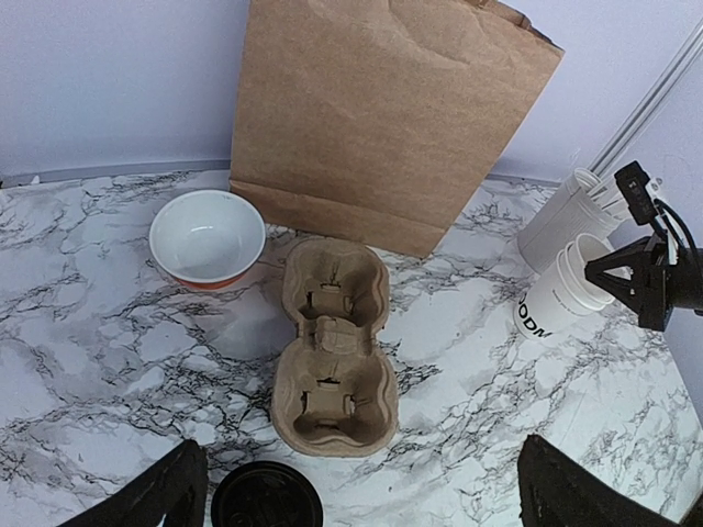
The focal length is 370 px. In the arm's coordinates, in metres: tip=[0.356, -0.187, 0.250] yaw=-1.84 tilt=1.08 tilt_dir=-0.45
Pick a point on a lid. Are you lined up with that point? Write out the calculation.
Lid: pixel (266, 497)
Going straight down, the gripper lands at: (282, 487)
Offset right in the picture ≈ -0.012 m
Offset up in the picture ≈ -0.010 m
Picture right, in the arm's axes = (cos(yaw), sin(yaw)) = (cos(-1.84), sin(-1.84)) = (-0.266, -0.964)
Picture up, in the arm's axes = (-sin(yaw), cos(yaw)) = (0.964, -0.266)
Move = offset right × picture right + offset up × picture up = -0.012 × (-0.266, -0.964) + (-0.010) × (0.964, -0.266) = (-0.006, 0.014) m
Target = tip + move = (0.356, -0.187) + (-0.006, 0.014) = (0.350, -0.173) m
Length of the move = √((-0.006)² + 0.014²) = 0.015 m
Lined up (within 0.02 m)? 0.015 < 0.02, so yes
